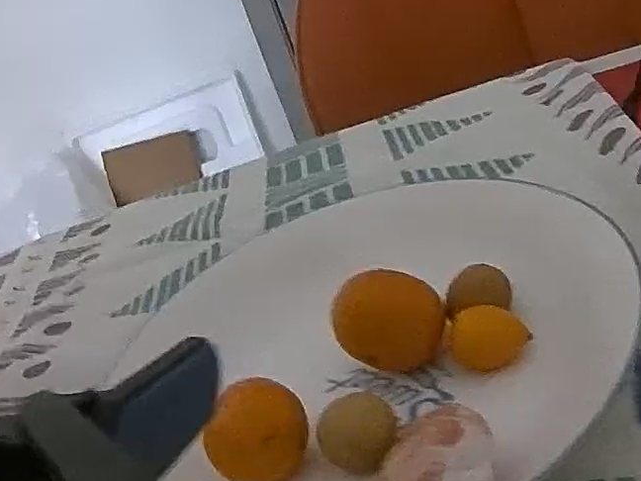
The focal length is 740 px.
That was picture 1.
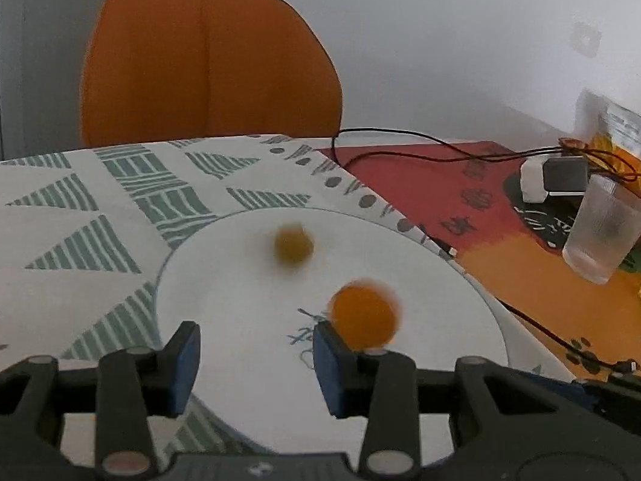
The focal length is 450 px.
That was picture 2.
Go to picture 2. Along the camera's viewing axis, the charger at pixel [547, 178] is 52 cm out.
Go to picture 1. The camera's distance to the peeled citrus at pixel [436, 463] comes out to 18 cm.
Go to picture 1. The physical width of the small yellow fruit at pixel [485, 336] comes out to 3 cm.
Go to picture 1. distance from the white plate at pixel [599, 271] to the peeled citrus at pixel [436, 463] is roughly 10 cm
